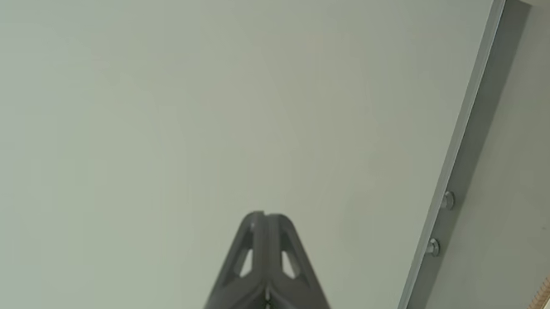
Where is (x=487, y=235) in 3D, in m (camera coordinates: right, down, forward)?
(0.372, 0.143, 0.717)

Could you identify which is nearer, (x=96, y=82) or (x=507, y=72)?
(x=96, y=82)

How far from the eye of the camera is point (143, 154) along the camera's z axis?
2.132 ft

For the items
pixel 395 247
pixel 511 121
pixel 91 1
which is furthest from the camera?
pixel 395 247

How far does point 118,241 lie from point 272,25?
0.45 metres

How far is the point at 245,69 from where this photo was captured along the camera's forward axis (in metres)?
0.62

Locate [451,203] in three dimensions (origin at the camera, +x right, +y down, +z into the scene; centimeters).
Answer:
(35.1, 9.9, 81.6)

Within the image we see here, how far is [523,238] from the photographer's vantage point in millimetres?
634

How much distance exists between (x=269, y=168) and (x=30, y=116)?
38.2cm

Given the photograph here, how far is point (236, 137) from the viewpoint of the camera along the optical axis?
25.99 inches

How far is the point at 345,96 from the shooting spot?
655 millimetres

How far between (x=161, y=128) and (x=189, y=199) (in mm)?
134

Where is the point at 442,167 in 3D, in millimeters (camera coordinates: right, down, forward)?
(295, 25, 730)

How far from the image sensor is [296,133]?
67.0 cm

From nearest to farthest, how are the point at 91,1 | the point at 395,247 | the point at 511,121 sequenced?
1. the point at 91,1
2. the point at 511,121
3. the point at 395,247

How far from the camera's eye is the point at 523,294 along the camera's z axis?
62.4 centimetres

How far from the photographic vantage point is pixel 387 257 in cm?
79.6

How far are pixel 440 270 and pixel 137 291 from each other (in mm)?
620

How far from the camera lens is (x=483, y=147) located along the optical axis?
29.52 inches

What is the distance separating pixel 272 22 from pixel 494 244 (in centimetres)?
51.9

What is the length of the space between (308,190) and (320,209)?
0.05 metres

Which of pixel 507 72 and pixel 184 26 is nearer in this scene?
pixel 184 26

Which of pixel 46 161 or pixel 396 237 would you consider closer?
pixel 46 161
